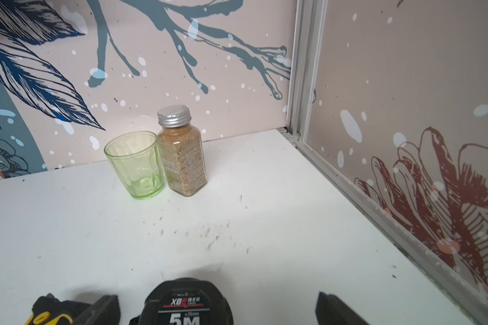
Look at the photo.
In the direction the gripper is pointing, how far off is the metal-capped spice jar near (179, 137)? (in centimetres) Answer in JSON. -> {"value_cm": 20.7}
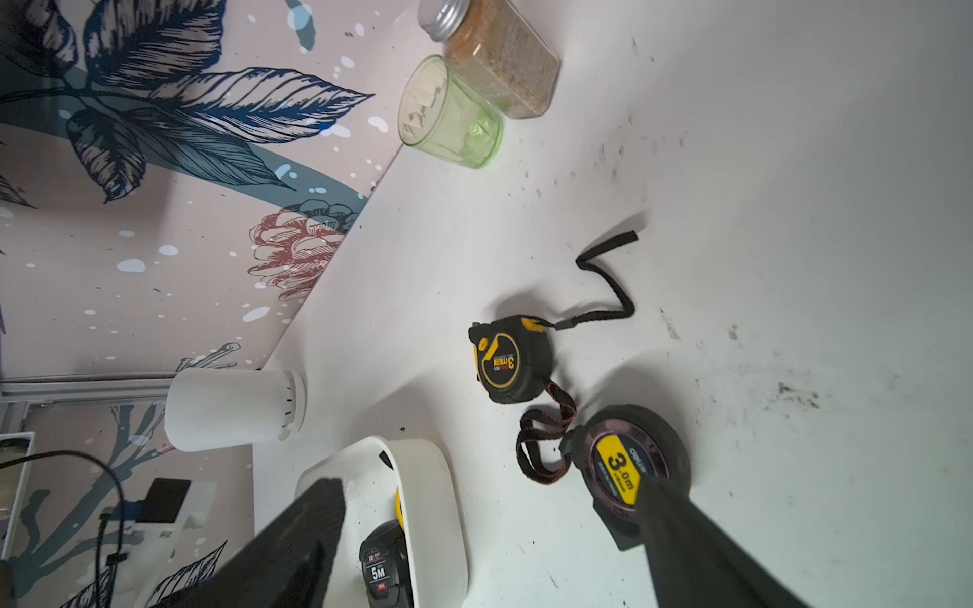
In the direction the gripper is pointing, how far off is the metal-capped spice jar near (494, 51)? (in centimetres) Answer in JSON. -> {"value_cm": 23.3}
